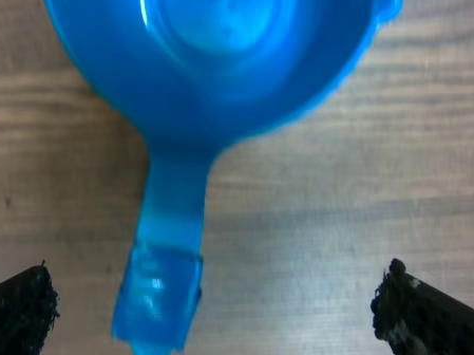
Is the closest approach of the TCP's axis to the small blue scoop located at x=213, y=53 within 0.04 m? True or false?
False.
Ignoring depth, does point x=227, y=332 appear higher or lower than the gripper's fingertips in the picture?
Lower.
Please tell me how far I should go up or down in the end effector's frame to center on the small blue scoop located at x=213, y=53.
5 cm up.
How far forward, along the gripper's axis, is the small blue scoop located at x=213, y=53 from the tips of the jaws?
7 cm.
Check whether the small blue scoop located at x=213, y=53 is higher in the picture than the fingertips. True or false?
True.
